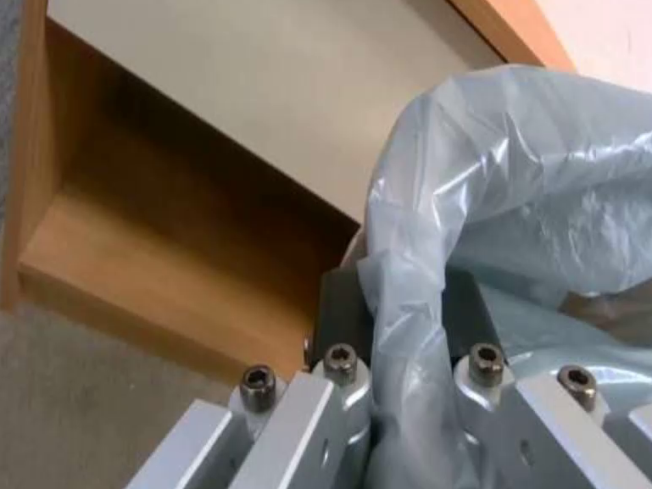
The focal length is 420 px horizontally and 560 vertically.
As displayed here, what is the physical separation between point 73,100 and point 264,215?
0.27 metres

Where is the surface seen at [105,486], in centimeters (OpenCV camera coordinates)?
(-21.2, 17.6, 40.7)

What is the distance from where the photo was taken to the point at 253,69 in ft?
0.92

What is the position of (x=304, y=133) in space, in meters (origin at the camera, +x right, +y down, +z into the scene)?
(-0.015, -0.061, 0.304)

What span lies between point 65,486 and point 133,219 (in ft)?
0.69

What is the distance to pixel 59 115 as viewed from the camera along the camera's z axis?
368mm

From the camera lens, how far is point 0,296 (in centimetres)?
43.4

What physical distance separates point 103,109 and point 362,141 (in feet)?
1.22

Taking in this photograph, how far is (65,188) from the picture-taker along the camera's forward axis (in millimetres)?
453

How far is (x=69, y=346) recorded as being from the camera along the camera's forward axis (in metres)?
0.45

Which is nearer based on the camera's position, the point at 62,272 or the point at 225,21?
the point at 225,21

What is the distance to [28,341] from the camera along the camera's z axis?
0.43 metres

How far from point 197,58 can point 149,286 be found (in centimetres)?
24.2

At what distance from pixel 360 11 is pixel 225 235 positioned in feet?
1.13

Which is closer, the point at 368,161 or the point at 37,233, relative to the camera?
the point at 368,161

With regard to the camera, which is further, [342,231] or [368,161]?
[342,231]

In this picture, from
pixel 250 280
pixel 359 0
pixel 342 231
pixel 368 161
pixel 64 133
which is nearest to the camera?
pixel 359 0

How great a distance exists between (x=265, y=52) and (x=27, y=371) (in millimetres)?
344

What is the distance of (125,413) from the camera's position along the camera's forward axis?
0.45 meters

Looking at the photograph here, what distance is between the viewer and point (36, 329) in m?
0.44

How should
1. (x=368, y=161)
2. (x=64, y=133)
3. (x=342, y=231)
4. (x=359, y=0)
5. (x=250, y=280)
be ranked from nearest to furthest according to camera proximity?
(x=359, y=0) < (x=368, y=161) < (x=64, y=133) < (x=250, y=280) < (x=342, y=231)

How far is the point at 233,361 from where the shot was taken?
477mm

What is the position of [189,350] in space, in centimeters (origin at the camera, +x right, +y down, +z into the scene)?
(-15.2, 8.9, 47.2)
